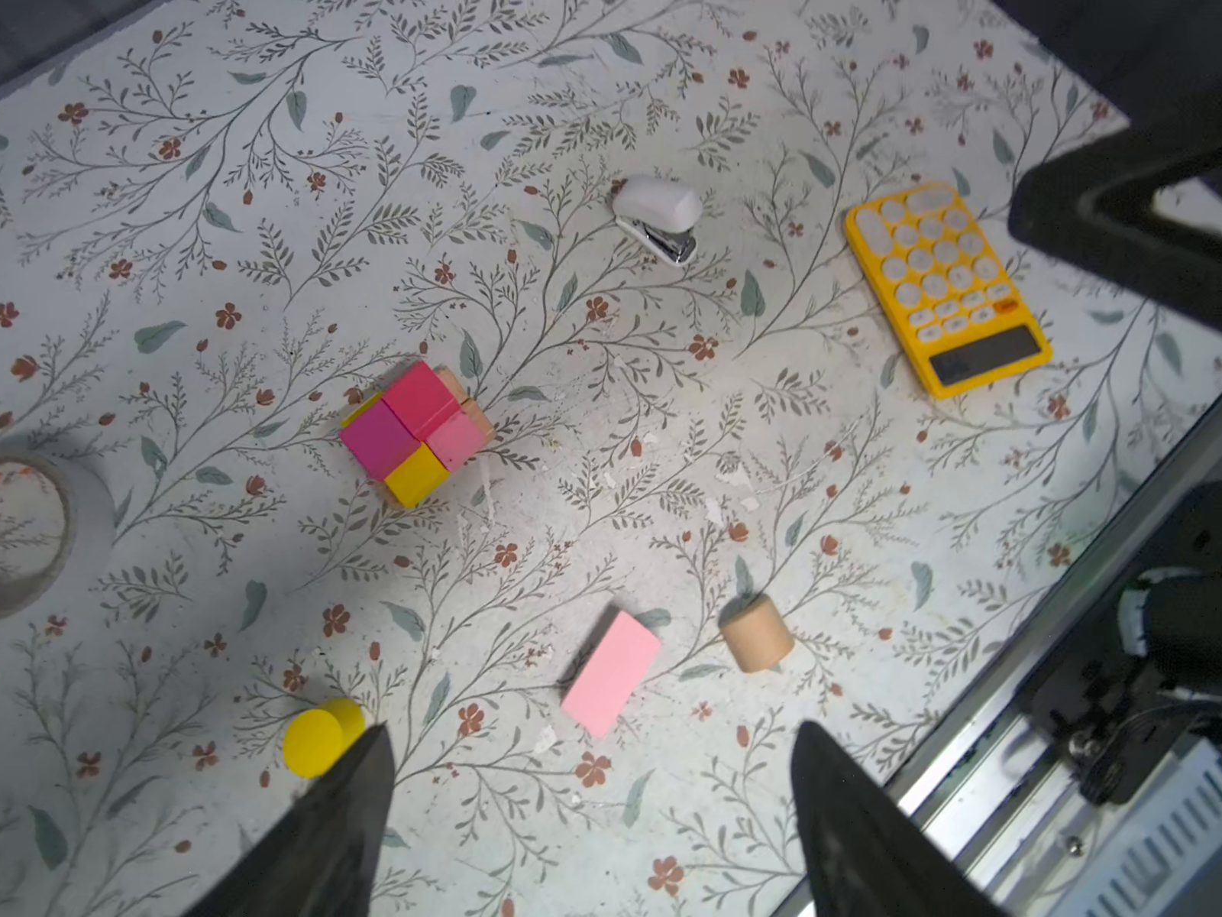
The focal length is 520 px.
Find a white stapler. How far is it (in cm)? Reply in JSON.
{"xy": [657, 215], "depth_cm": 32.4}
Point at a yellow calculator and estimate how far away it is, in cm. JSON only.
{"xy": [948, 289], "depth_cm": 34.1}
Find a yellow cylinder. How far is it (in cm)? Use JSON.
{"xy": [321, 736], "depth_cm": 26.3}
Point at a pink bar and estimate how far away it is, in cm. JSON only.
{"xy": [612, 675], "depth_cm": 28.9}
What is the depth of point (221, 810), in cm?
28.1
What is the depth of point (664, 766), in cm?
29.3
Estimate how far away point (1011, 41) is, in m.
0.41
